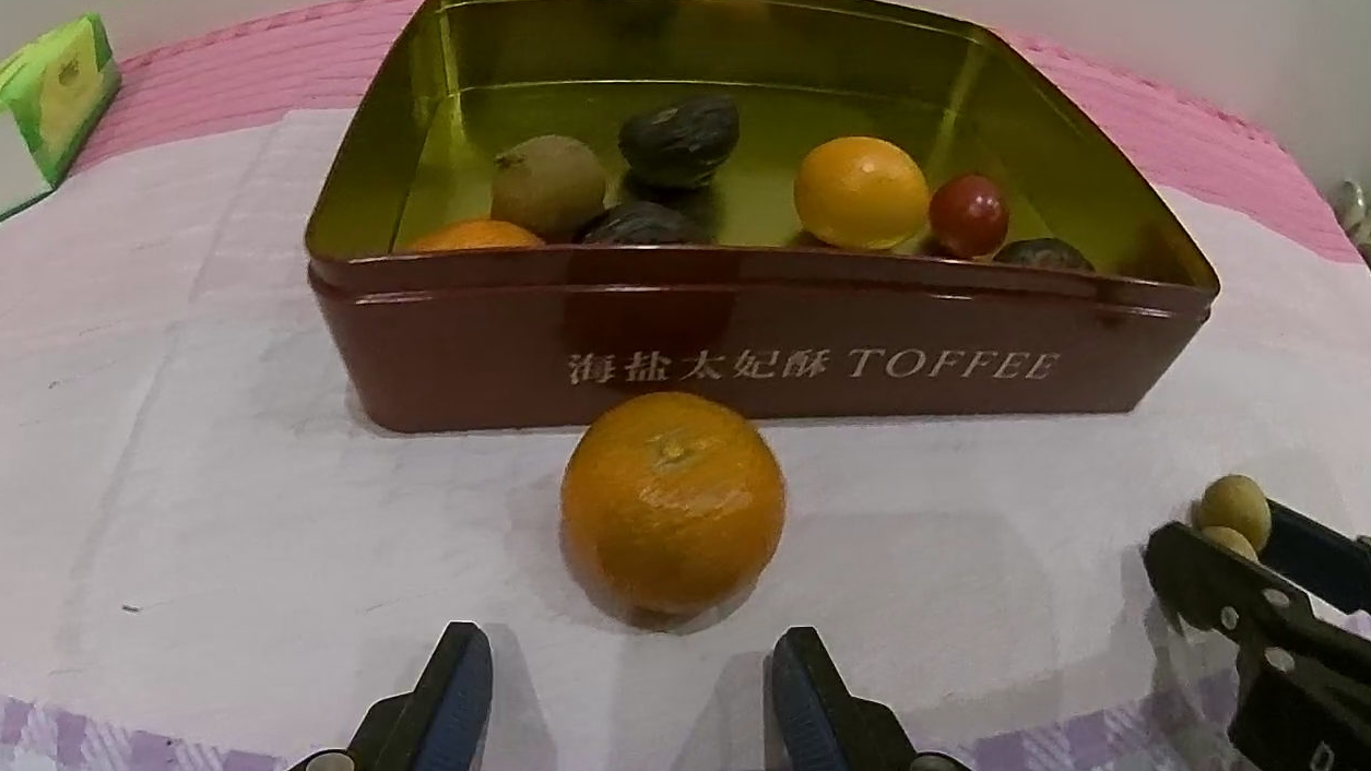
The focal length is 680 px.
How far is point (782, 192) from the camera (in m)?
0.212
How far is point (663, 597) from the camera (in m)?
0.116
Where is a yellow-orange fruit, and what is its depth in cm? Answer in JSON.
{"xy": [861, 190], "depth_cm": 17.3}
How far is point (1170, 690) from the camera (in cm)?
12.2
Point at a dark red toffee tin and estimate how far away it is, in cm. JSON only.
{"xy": [462, 370], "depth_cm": 13.8}
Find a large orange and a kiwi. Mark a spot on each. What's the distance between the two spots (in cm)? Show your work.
Large orange: at (672, 518), depth ≈ 11.3 cm
Kiwi: at (550, 185), depth ≈ 13.8 cm
Difference in the image plane ≈ 7.4 cm
Depth difference = 13.8 − 11.3 = 2.5 cm
Total distance = √(difference in the image plane² + depth difference²) = √(7.4² + 2.5²) = 7.8 cm
